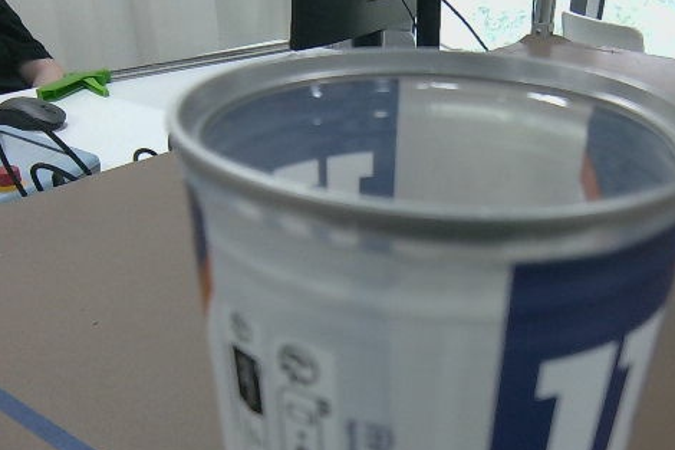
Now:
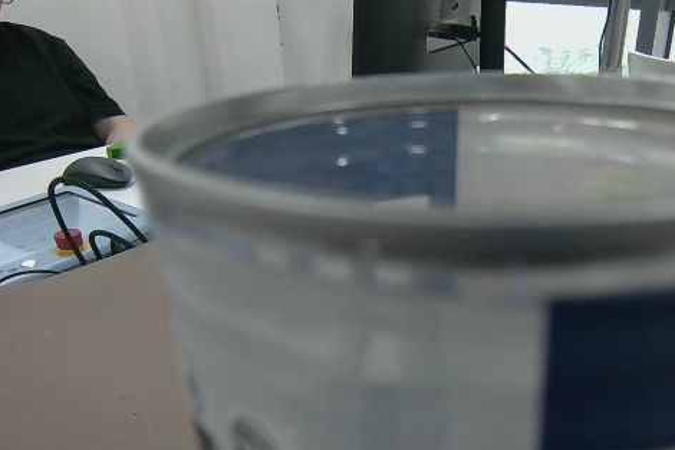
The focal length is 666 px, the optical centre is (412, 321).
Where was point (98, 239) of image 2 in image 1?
[40, 172]
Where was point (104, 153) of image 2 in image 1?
[34, 94]
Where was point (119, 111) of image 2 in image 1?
[46, 53]
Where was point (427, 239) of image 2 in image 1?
moved
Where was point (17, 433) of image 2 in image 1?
out of view
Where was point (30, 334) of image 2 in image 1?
out of view
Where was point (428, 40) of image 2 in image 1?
out of view
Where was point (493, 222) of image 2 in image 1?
moved
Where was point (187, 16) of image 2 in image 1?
out of view
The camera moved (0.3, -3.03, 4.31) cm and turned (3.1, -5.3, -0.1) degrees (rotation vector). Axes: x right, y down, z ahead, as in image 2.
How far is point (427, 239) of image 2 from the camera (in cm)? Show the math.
In image 1: it moved, so can't triangulate
Depth by eye: about 13.3 cm
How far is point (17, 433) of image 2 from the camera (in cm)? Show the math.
In image 1: out of view, so can't triangulate
Depth by eye: about 37.5 cm
